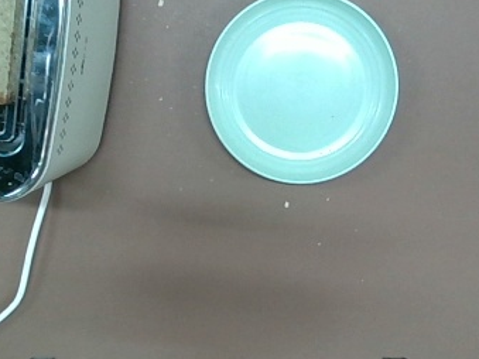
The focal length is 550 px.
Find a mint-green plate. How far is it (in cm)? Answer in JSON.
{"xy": [300, 86], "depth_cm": 58.2}
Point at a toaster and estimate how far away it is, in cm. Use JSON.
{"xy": [84, 30], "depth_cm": 45.0}
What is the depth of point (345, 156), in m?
0.58
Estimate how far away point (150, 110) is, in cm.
59.0
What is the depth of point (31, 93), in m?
0.41
